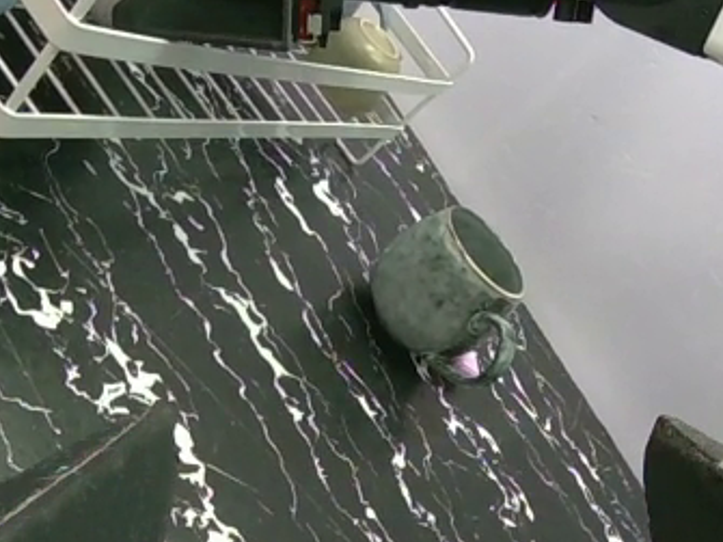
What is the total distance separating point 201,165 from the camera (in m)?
0.564

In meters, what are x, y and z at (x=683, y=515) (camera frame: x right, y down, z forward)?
(0.048, 0.036, 0.121)

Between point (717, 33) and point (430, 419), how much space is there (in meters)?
0.309

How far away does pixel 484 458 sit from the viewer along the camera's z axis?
1.924 feet

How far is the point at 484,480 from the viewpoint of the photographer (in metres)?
0.569

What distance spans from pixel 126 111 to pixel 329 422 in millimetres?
228

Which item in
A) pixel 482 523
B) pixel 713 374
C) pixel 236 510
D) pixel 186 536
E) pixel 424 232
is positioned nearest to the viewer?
pixel 186 536

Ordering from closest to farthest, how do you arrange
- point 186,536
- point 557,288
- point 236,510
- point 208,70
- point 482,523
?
1. point 186,536
2. point 236,510
3. point 208,70
4. point 482,523
5. point 557,288

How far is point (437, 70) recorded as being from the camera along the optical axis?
2.267 feet

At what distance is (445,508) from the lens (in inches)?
20.35

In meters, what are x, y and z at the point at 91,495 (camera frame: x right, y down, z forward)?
(-0.036, 0.030, 0.113)

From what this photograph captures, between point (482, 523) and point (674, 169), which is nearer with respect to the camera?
point (482, 523)

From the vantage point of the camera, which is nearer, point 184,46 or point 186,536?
point 186,536

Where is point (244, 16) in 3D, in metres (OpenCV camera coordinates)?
(-0.051, -0.112, 0.384)

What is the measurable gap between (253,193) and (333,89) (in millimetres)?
119

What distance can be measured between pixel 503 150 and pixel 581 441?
1.049 feet

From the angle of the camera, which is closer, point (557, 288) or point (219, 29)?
point (219, 29)

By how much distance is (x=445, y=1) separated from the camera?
0.406 m

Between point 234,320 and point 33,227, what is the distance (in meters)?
0.118

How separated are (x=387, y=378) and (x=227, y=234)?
0.140 meters

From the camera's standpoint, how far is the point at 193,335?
45.3 centimetres

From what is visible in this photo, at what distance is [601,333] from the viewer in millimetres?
811

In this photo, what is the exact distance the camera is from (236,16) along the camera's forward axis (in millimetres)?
384
